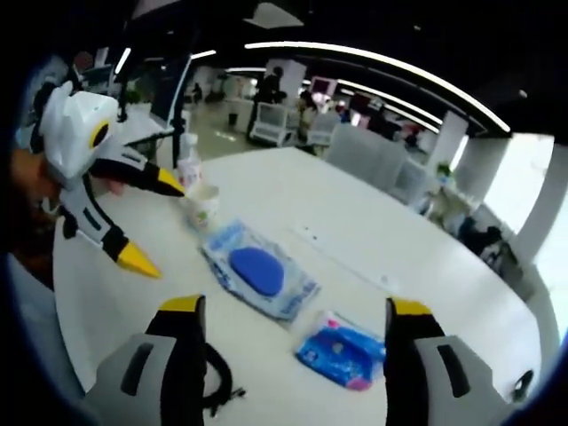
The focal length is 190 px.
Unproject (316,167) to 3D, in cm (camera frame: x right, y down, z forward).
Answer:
(11.4, -23.0, 86.5)

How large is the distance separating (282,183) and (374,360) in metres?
0.572

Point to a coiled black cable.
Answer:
(217,382)

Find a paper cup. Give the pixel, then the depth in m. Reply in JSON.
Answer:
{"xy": [203, 206], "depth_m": 0.333}

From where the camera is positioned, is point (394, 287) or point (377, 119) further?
point (377, 119)

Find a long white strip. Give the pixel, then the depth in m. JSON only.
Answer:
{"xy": [346, 257], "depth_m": 0.418}

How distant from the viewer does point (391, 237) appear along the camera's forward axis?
54.0 centimetres

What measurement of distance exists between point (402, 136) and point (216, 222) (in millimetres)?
5466

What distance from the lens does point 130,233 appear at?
0.967ft

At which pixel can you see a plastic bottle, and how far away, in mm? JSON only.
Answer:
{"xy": [188, 160], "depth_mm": 353}

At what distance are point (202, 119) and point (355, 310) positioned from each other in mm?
4947

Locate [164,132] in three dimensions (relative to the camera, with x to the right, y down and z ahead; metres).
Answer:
(-0.382, -0.250, 0.427)

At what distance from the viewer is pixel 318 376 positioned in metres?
0.195

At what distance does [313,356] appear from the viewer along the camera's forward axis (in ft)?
0.707

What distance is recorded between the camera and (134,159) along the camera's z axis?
0.504 feet

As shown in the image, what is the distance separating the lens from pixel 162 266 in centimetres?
27.2

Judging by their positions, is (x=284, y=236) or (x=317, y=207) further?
(x=317, y=207)

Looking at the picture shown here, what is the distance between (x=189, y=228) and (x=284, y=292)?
0.242 metres

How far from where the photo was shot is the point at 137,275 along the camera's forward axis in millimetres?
236

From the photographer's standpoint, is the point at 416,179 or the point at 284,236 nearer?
the point at 284,236

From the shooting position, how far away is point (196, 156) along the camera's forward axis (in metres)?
0.368
